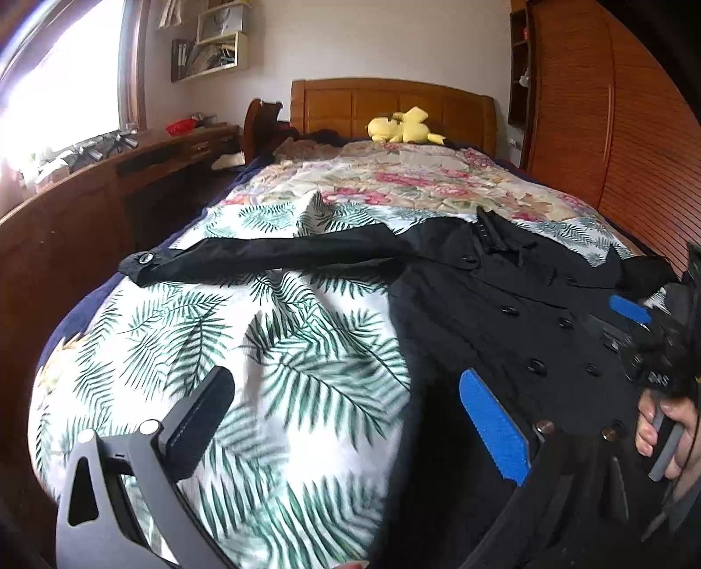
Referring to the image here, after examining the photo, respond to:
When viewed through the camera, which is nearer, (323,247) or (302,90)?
(323,247)

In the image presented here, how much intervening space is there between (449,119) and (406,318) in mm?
1825

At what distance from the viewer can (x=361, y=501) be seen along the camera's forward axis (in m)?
0.135

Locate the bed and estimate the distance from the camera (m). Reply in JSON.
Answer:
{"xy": [132, 342], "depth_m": 0.239}

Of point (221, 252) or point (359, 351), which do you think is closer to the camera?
point (359, 351)

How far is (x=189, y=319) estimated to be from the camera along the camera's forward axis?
0.886 feet

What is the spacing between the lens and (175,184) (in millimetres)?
1067

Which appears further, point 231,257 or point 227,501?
point 231,257

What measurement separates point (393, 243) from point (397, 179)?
1.997 feet

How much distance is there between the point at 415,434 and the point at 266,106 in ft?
4.505

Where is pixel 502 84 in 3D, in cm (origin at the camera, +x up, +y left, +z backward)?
(157.3, -117.0, -133.2)

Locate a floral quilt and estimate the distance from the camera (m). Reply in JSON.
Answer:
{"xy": [416, 180], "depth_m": 0.944}

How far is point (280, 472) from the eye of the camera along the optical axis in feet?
0.507

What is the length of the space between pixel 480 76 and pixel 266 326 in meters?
2.208

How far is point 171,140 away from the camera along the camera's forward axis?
97.0 centimetres

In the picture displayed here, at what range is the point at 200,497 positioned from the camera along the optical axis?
12.8 cm

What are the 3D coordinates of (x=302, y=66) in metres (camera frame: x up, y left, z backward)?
(1.569, 0.324, -1.377)

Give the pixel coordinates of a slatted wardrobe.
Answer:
[614,110]

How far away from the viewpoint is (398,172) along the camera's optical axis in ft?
3.359

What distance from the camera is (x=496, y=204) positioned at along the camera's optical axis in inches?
29.06
